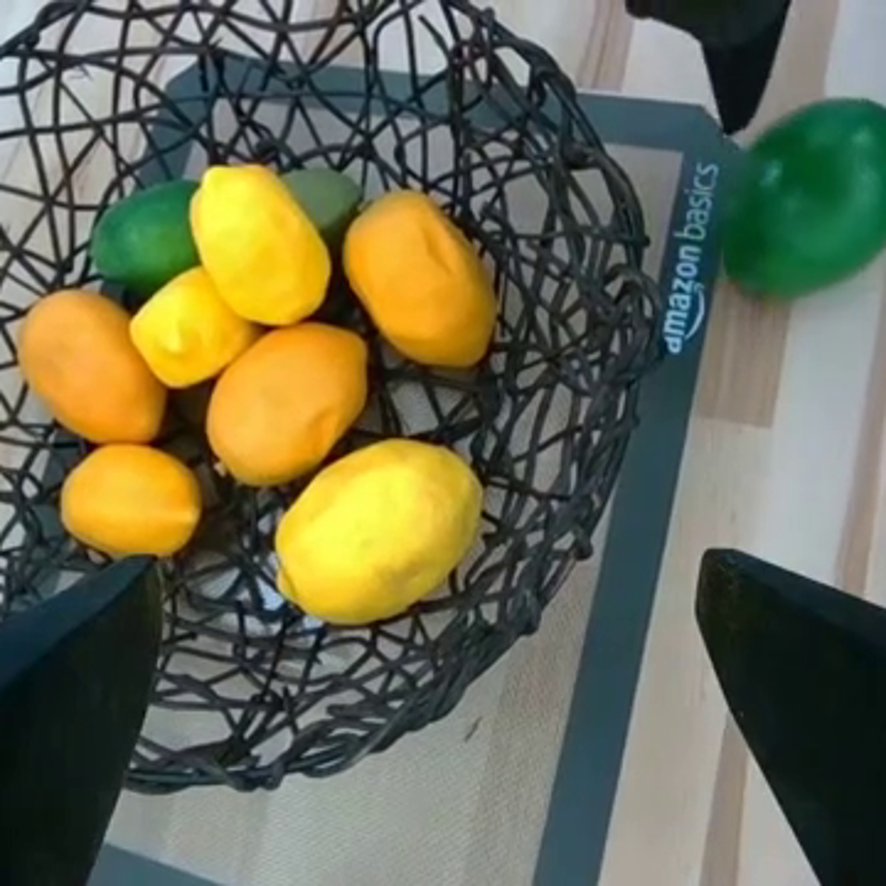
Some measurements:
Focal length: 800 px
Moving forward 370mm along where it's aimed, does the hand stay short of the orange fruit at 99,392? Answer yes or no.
No

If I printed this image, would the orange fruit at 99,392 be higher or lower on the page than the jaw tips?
Higher

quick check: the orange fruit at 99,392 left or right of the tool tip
Left

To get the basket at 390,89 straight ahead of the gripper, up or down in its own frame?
Up

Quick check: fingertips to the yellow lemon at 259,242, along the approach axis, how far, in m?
About 0.215m

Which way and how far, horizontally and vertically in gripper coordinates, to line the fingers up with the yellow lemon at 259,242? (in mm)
Left 48mm; up 27mm

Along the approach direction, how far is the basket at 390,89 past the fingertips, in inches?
About 13.7in

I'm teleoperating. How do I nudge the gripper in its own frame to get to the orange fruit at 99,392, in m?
Left 0.122m; down 0.038m; forward 0.234m

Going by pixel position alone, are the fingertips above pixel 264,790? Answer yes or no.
Yes

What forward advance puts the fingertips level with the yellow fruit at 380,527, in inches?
About 6.6in

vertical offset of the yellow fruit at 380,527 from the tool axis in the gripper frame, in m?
Down 0.070m

